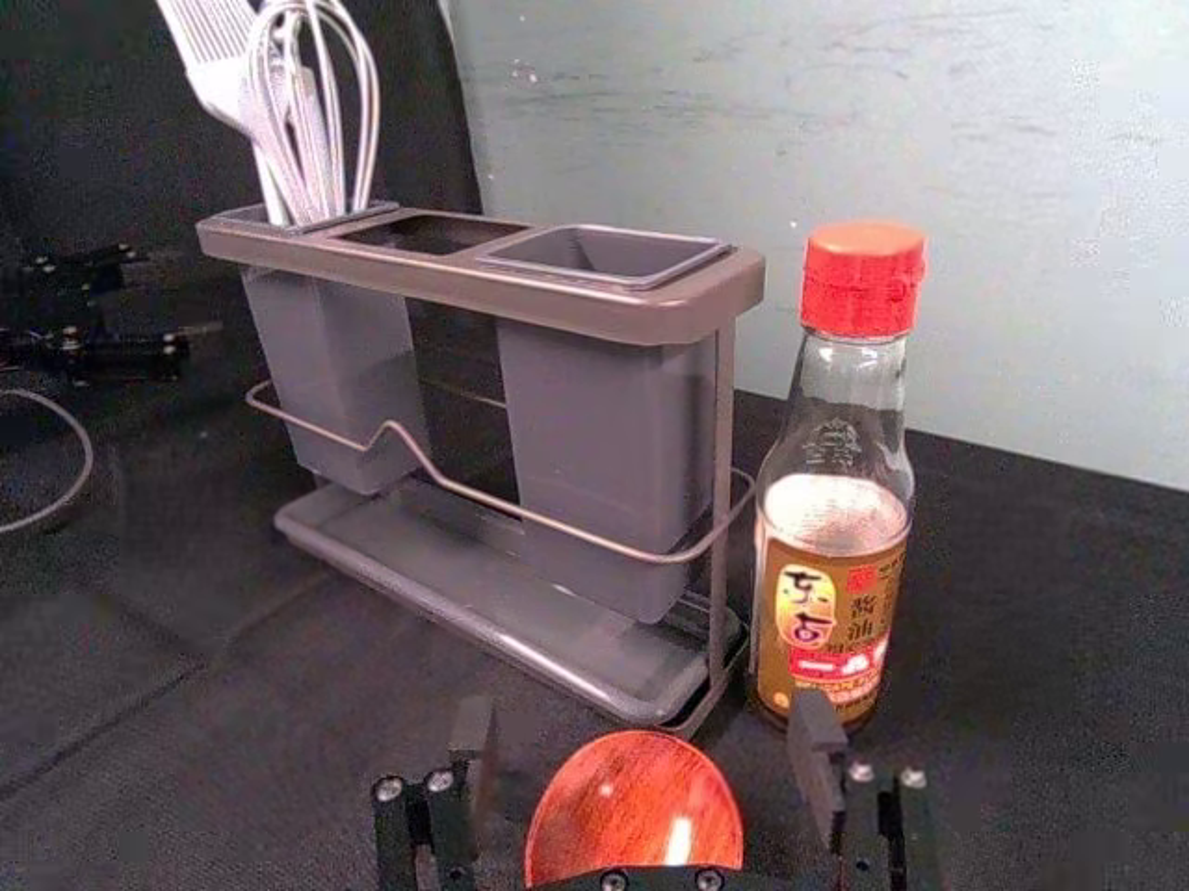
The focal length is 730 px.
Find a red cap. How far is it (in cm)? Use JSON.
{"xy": [864, 268], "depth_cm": 18.0}
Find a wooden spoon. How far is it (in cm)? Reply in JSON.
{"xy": [638, 799], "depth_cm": 21.2}
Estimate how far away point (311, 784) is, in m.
0.252
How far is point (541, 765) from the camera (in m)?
0.254
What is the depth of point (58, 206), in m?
0.724
